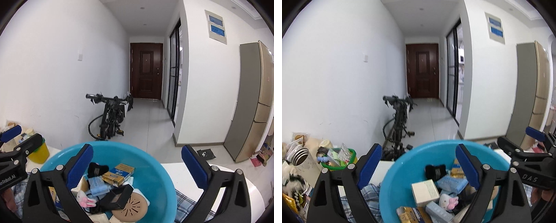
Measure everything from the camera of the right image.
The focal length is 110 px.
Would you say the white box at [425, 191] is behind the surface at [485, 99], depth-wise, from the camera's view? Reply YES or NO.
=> NO
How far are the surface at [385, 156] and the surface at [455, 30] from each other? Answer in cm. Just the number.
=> 264.8
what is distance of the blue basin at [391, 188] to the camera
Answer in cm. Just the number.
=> 18.5
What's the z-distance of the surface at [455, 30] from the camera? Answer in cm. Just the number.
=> 163.8
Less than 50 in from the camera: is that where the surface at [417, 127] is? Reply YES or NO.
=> NO
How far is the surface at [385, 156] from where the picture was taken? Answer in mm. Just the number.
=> 1042
